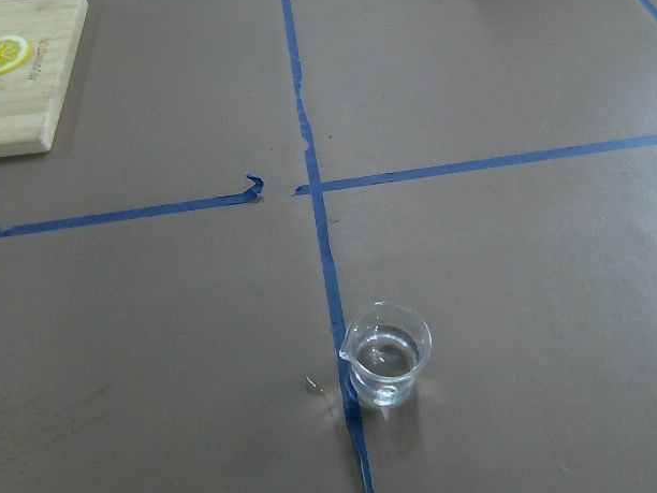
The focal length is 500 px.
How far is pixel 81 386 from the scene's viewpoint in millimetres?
343

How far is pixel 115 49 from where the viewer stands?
0.540 meters

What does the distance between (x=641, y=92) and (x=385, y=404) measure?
396 millimetres

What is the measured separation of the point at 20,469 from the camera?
0.315 m

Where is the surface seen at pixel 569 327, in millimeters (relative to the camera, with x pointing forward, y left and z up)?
(351, -171, -57)

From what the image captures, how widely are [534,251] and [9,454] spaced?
39.3cm

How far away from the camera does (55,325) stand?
1.205 feet

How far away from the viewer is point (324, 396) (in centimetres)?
33.2

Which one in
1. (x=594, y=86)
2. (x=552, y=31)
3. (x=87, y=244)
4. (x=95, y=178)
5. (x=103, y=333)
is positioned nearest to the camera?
(x=103, y=333)

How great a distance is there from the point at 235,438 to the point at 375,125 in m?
0.296

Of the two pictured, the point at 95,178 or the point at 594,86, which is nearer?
the point at 95,178

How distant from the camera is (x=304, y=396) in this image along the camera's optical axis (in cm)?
33.2

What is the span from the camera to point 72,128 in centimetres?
47.8

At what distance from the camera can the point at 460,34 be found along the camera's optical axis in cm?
53.2

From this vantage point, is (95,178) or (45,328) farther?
(95,178)

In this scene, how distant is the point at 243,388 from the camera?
13.27 inches

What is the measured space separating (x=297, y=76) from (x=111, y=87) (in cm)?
19.1

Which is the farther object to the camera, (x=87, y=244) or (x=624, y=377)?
(x=87, y=244)

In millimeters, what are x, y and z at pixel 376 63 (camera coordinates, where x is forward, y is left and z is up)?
(512, -49, 189)

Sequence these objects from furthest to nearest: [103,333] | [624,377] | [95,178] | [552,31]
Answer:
1. [552,31]
2. [95,178]
3. [103,333]
4. [624,377]

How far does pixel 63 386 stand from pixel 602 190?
1.449 ft

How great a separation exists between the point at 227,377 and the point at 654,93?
47.1cm

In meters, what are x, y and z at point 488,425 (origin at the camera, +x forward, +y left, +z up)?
(0.318, -0.103, -0.115)
